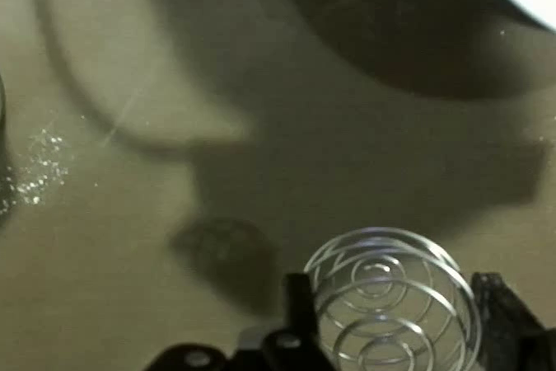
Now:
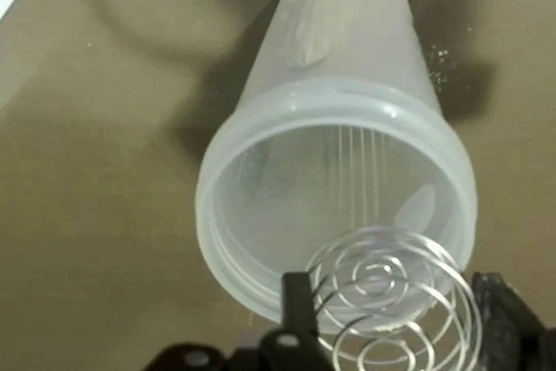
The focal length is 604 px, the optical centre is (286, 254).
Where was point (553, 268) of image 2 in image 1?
out of view
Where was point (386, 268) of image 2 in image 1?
moved
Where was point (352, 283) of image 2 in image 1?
moved
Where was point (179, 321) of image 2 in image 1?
out of view
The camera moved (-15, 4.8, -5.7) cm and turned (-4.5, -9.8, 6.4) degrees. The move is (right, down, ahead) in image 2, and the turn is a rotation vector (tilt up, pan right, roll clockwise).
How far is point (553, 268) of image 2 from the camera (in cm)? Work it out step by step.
Same point in image 1: out of view, so can't triangulate
Estimated depth ~ 43.6 cm
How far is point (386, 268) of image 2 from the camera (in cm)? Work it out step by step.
Same point in image 1: it moved, so can't triangulate
Estimated depth ~ 21.2 cm
